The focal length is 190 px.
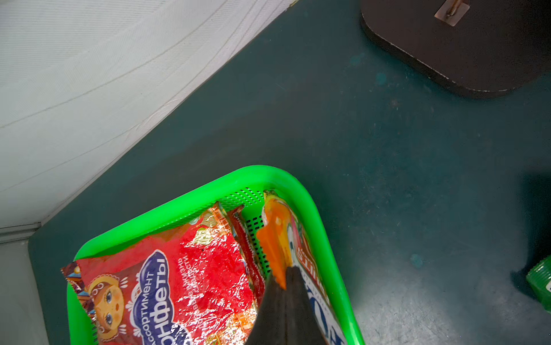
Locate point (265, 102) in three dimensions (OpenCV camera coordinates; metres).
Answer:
(-0.017, -0.102, 0.314)

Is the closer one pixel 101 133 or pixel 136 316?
pixel 136 316

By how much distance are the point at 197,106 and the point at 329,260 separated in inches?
12.78

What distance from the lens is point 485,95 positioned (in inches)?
8.56

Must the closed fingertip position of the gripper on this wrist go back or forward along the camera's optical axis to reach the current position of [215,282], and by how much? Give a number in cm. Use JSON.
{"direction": "forward", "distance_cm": 11.9}

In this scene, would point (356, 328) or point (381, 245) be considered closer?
point (356, 328)

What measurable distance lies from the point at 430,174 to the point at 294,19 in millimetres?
291

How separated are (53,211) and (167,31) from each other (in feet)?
1.688

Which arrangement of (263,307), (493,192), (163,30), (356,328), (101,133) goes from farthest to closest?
(101,133)
(163,30)
(493,192)
(356,328)
(263,307)

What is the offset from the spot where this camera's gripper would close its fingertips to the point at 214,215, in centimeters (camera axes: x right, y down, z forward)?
(-7.5, -0.3, 12.5)

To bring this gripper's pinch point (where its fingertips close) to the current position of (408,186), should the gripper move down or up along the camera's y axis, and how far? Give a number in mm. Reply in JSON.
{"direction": "up", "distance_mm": 31}

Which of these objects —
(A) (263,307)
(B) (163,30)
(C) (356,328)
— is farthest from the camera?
(B) (163,30)

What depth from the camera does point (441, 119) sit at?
23.8 centimetres

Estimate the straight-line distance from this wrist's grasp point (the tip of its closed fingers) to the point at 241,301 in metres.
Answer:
0.145

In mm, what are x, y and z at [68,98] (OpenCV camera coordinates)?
(-315, -101, 292)

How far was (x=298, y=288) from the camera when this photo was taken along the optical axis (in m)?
0.076

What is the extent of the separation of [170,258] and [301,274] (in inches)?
7.91

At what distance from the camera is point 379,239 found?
0.813 ft

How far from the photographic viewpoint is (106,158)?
1.383 ft

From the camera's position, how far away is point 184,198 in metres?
0.234

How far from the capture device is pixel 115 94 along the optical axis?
32.4 cm

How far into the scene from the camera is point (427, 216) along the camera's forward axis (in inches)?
9.22

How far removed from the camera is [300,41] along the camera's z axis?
304 millimetres

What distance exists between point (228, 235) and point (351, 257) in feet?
0.539

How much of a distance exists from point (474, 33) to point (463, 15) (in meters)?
0.025

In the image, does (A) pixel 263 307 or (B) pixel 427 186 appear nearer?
(A) pixel 263 307

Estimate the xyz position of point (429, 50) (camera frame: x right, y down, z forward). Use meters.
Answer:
(0.184, -0.134, 0.232)
